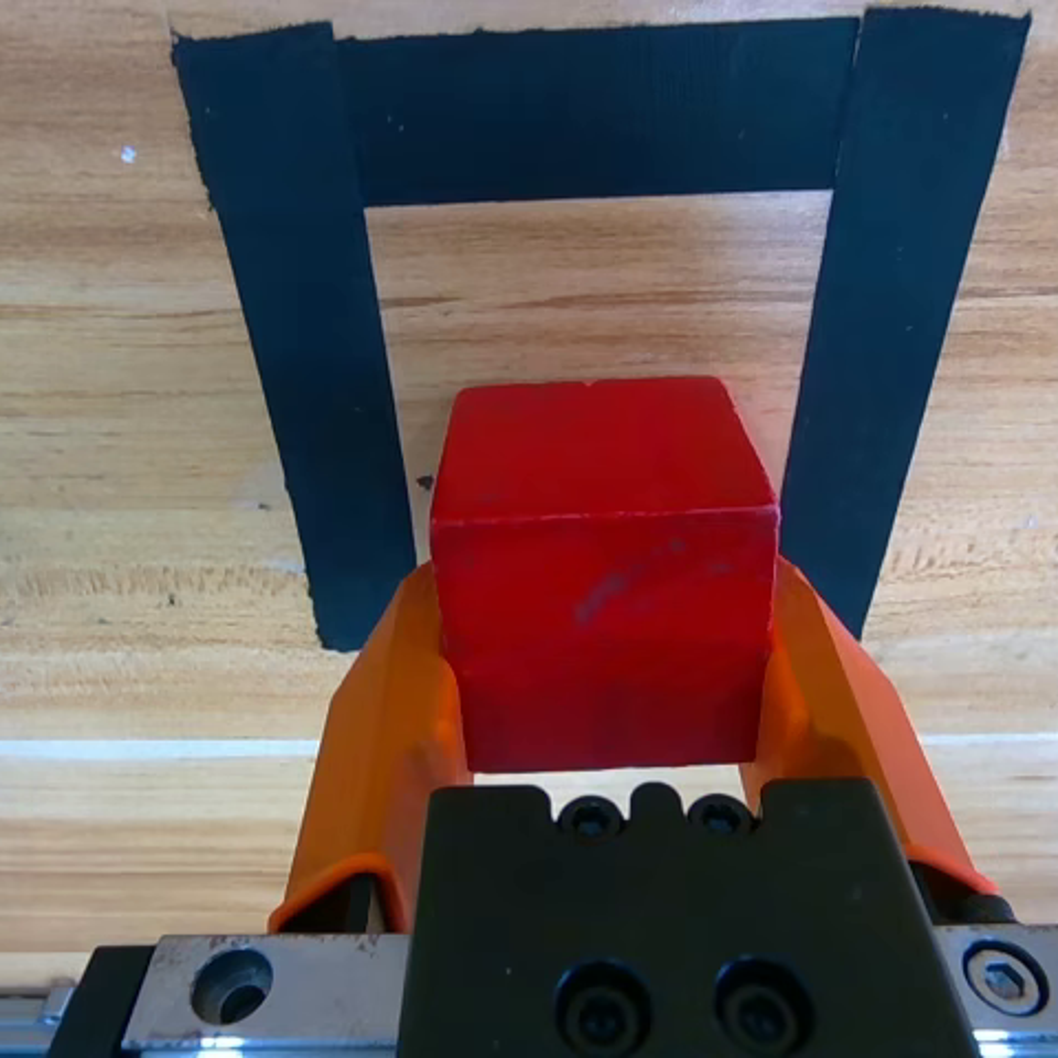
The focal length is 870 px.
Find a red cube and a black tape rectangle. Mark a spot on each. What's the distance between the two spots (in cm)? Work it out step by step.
Red cube: at (605, 574), depth ≈ 10.2 cm
Black tape rectangle: at (314, 331), depth ≈ 12.7 cm
Offset in the image plane ≈ 5.3 cm
Depth offset = 12.7 - 10.2 = 2.5 cm
Straight-line distance = sqrt(offset in the image plane^2 + depth offset^2) = sqrt(5.3^2 + 2.5^2) = 5.9 cm
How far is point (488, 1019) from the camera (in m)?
0.06
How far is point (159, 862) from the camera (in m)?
0.21
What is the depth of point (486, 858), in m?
0.07
